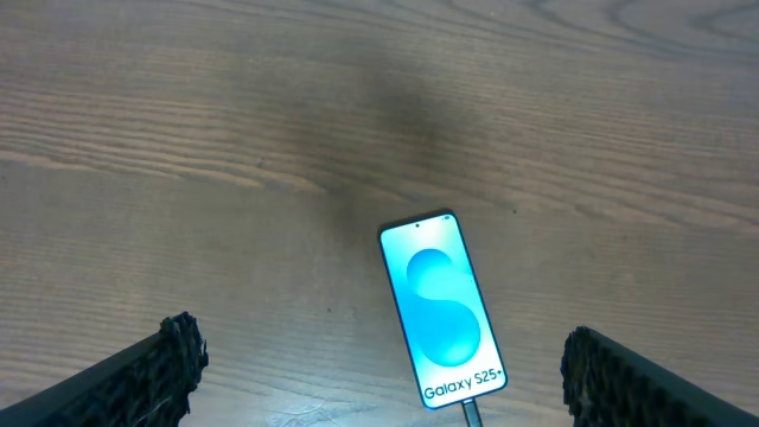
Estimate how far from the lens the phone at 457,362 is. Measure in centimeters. 32.4 centimeters from the camera.
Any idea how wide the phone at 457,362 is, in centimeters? Looks like 7.4 centimeters.
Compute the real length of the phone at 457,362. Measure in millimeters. It's 161 millimeters long.
